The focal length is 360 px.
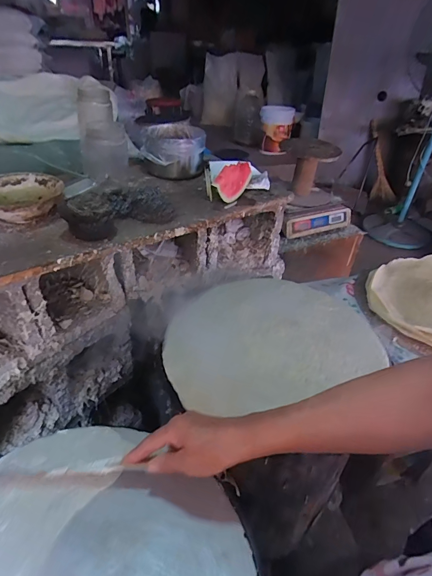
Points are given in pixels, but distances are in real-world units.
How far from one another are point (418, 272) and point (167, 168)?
753 millimetres

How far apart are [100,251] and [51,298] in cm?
25.6

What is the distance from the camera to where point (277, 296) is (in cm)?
72.5

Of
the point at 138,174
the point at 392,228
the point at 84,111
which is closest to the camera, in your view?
the point at 84,111

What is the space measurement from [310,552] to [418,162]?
248.2 centimetres

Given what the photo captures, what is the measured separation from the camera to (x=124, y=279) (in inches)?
30.58

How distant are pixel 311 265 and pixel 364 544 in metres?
0.949

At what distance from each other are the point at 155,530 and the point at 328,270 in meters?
1.258

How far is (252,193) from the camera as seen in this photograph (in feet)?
2.635

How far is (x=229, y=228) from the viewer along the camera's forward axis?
0.936 metres

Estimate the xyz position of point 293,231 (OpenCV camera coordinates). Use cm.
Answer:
(28.5, -20.8, 132.4)

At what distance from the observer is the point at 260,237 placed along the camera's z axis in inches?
36.40

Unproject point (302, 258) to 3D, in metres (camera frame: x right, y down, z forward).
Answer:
(0.336, -0.115, 1.384)

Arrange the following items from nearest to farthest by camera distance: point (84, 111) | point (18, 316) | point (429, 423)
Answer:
point (429, 423) < point (18, 316) < point (84, 111)

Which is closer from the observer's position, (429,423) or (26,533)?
(429,423)

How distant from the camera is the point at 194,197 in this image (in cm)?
77.1

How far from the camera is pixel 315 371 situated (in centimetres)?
56.4

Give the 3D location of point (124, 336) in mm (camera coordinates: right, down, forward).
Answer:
(-206, 110, 811)

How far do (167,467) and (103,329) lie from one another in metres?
0.441

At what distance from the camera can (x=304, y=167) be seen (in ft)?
4.181

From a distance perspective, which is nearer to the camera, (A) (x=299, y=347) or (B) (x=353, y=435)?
(B) (x=353, y=435)

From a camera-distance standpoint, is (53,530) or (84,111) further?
(84,111)

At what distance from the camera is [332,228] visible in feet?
4.699
